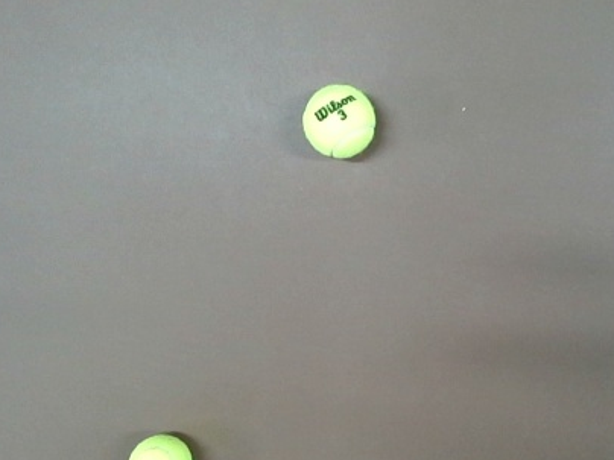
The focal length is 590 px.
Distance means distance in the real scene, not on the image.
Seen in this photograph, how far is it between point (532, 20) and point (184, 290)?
45.4 cm

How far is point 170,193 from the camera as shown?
0.65m

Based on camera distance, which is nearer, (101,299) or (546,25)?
(546,25)

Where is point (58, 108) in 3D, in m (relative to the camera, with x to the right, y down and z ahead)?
(-0.256, -0.125, 0.663)

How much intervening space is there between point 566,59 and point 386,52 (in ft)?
0.58

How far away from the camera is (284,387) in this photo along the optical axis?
2.139 ft

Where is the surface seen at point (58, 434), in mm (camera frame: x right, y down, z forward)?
(-289, 241, 706)

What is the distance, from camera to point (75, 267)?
26.75 inches

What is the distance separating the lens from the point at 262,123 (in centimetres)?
62.7

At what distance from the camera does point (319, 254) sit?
0.63m

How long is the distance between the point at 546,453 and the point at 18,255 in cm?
62.4

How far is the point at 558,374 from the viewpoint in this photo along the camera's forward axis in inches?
23.54

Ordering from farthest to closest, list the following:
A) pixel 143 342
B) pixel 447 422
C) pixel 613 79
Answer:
1. pixel 143 342
2. pixel 447 422
3. pixel 613 79

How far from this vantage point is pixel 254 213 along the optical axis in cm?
63.8

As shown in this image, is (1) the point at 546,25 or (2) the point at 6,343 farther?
(2) the point at 6,343

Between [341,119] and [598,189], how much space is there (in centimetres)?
27.0

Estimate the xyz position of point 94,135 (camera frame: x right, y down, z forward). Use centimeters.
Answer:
(-22.0, -9.7, 66.0)

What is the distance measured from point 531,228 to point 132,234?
42.4 centimetres

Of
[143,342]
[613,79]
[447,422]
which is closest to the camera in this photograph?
[613,79]

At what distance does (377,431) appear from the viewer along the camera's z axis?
0.64 m

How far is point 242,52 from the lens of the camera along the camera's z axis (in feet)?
2.05

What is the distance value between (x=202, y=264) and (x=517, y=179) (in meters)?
0.34
